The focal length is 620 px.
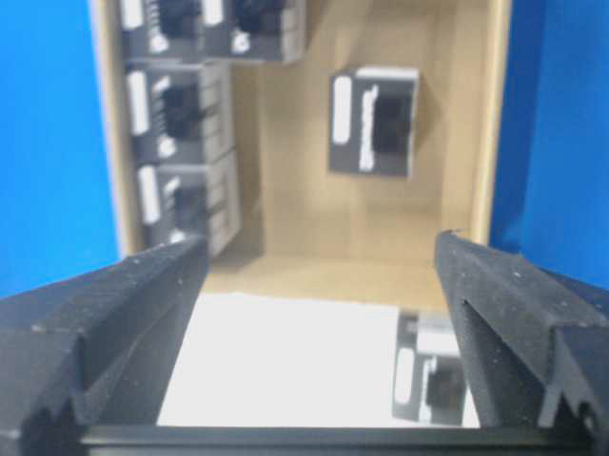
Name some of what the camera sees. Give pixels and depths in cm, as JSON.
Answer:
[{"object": "black box", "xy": [373, 123], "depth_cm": 34.7}]

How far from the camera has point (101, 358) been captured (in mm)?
98

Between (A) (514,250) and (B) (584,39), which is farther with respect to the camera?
(A) (514,250)

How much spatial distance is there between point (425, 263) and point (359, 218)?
0.182 ft

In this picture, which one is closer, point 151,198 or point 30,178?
point 151,198

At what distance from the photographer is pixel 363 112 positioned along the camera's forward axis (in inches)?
13.64

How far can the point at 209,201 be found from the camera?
15.20 inches

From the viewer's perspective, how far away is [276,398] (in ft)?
1.612

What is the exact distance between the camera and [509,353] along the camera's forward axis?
0.411 ft

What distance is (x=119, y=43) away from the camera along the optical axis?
0.360 meters

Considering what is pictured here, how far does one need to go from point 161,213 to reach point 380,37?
175 millimetres

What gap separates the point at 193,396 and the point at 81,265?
0.458 ft

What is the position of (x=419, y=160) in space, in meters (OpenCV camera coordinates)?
(0.077, -0.050, 0.403)

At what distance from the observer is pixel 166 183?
386 millimetres

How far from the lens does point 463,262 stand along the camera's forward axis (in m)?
0.131

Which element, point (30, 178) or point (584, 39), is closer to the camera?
point (584, 39)

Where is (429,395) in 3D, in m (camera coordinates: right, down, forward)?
(0.083, 0.103, 0.399)
